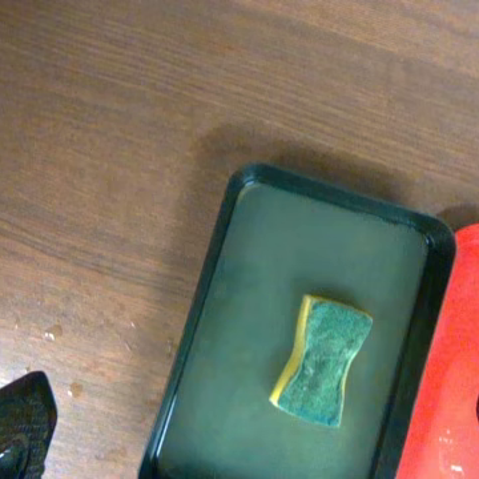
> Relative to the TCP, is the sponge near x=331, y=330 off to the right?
Yes
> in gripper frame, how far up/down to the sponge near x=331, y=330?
14.4 centimeters down
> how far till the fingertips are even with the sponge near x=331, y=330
20.7 centimeters
